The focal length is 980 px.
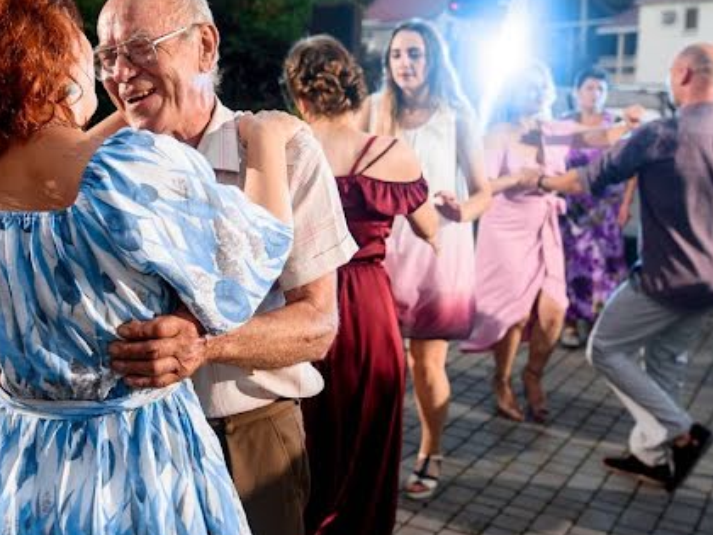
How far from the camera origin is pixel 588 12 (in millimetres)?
67134

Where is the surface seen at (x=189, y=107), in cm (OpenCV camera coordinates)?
(-41, -39, 233)

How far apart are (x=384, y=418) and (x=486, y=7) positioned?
467 inches

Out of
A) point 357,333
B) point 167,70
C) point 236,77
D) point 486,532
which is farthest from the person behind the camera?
point 236,77

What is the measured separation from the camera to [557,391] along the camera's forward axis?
6810mm

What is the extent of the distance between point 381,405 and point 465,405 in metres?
3.04

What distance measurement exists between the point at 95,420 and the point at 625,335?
153 inches

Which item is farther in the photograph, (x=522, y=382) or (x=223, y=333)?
(x=522, y=382)

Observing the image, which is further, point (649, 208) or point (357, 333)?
point (649, 208)

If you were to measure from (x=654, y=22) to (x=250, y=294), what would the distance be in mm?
59854

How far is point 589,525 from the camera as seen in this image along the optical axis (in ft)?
15.4

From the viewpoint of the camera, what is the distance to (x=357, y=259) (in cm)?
358

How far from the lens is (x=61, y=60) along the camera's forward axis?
5.33ft

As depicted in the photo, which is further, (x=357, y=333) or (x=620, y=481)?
(x=620, y=481)

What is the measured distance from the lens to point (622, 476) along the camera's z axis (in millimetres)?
5347

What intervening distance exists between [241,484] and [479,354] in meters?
5.26

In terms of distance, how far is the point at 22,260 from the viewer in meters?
1.58

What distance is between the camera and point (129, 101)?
224cm

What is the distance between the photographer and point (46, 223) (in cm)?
155

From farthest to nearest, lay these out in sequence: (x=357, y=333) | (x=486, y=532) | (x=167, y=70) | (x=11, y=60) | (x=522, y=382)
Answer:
(x=522, y=382) → (x=486, y=532) → (x=357, y=333) → (x=167, y=70) → (x=11, y=60)

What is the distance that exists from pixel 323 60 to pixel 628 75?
64.0 meters

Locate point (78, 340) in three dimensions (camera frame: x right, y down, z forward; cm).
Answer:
(-47, 12, 161)

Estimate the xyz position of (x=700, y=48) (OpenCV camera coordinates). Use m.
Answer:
(1.65, -1.06, 4.90)
